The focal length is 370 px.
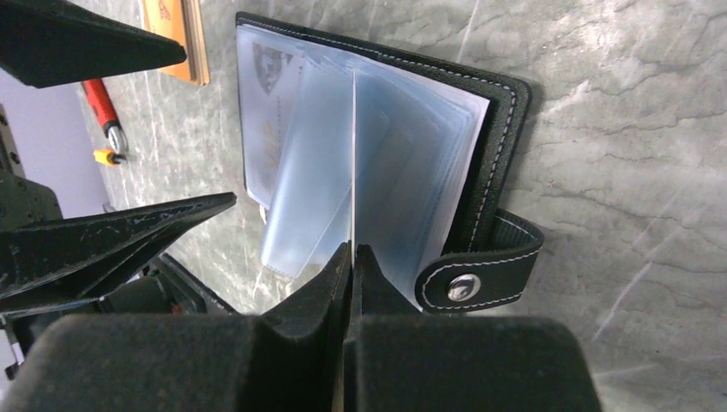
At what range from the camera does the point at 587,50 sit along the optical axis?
0.094 metres

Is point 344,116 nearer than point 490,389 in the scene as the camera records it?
No

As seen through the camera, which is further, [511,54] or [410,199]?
[410,199]

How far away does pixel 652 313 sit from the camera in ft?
0.329

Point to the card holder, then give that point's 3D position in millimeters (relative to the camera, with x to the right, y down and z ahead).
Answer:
(497,128), at (38, -22, 110)

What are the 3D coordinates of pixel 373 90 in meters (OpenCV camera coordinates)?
(0.001, -0.042, 0.138)

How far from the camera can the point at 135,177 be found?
1.463 feet

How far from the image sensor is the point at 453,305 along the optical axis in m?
0.112

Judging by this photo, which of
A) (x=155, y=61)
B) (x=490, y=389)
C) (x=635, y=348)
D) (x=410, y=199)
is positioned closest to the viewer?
(x=490, y=389)

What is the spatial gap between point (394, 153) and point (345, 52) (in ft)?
0.142

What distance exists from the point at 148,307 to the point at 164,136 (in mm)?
207

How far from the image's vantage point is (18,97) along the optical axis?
20.64 inches

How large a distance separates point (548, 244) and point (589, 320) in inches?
1.03

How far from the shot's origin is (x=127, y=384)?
0.030m

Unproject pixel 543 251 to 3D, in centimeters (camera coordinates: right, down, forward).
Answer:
(5.5, 1.5, 11.7)

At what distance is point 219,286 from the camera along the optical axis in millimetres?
345

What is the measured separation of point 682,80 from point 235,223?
0.263 meters

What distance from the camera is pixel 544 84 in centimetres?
10.3
